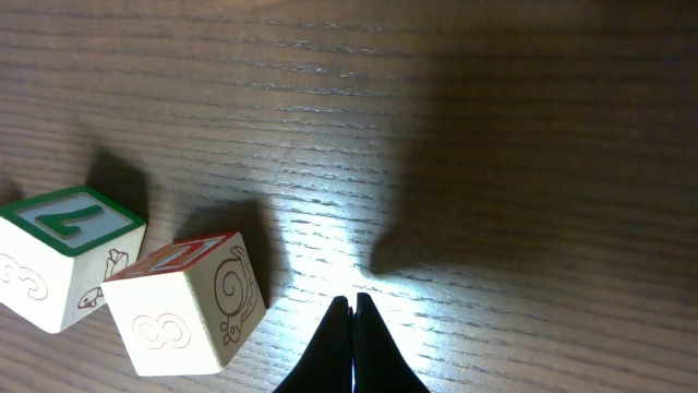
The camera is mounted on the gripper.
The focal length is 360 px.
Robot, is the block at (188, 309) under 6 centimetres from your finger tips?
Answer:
yep
